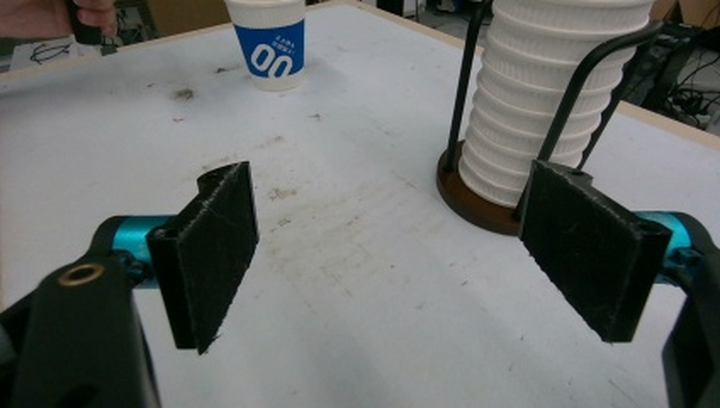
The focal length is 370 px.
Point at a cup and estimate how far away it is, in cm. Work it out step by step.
Position in the image: (269, 21)
Edges: (240, 45), (303, 45)
Span in the image = 303 - 240 = 63 px
Physical span ≈ 6.4 cm
Distance from the camera = focal length · physical span / span in the image = 370 · 6.4 / 63 = 37.6 cm
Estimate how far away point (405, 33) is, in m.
0.54
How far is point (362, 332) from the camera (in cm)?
19.9
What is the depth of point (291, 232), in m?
0.25
